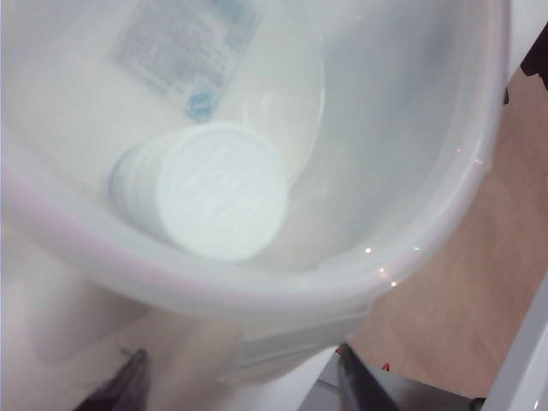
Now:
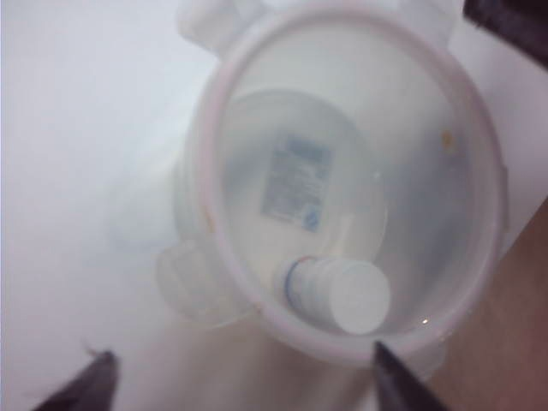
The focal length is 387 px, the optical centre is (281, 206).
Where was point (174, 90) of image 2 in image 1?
out of view
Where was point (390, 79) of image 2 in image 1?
out of view
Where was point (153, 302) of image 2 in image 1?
out of view
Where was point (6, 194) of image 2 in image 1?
out of view
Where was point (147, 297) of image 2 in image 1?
out of view
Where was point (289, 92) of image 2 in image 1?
out of view
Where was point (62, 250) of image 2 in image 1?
out of view
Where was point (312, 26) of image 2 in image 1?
out of view
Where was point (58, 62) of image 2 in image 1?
out of view
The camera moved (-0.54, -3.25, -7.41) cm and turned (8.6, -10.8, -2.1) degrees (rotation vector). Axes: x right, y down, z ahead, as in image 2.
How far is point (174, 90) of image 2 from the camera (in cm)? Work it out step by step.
In image 1: out of view, so can't triangulate
Depth ≈ 21.7 cm
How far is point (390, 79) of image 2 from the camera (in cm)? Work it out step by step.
In image 1: out of view, so can't triangulate
Depth ≈ 19.5 cm
